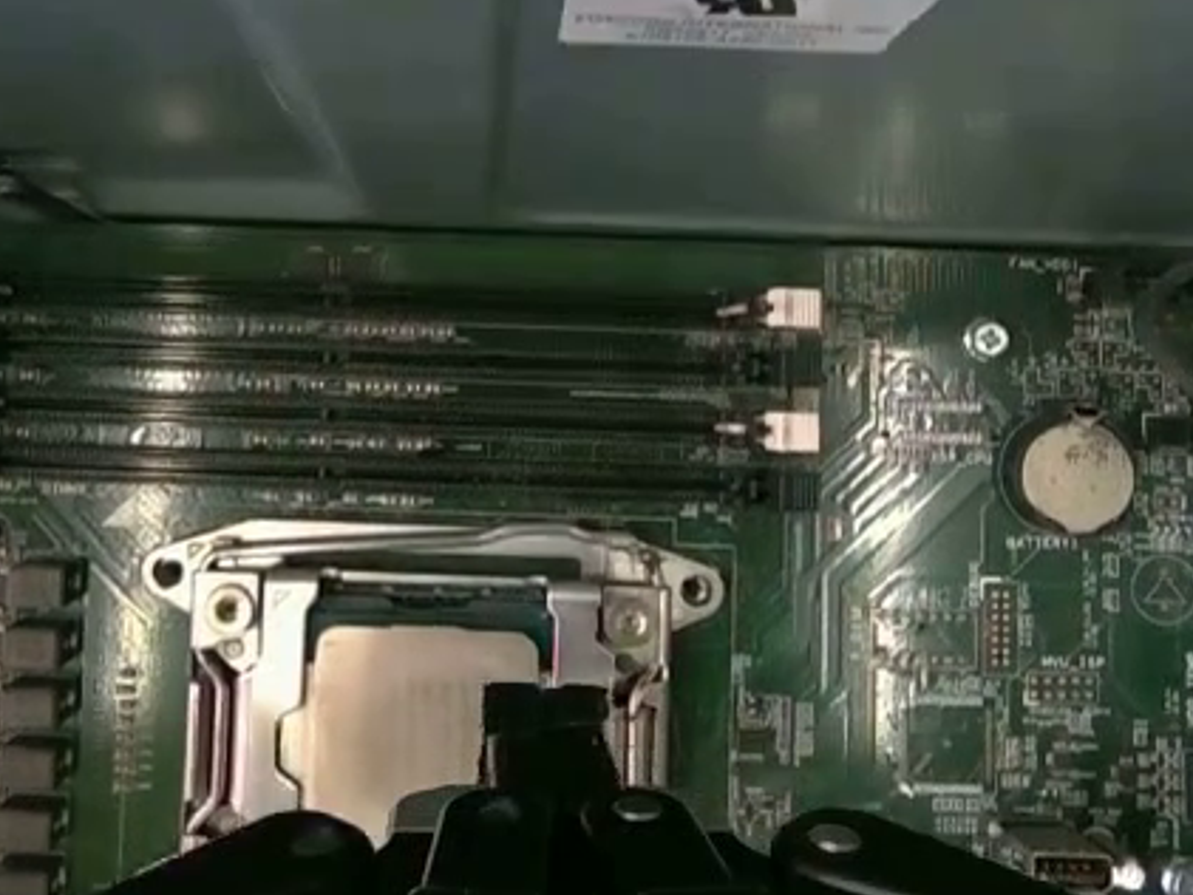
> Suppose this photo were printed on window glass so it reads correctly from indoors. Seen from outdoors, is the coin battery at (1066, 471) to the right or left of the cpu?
Left.
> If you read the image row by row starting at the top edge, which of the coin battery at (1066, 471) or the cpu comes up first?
The coin battery.
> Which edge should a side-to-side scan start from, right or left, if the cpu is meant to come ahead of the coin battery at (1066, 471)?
Left.
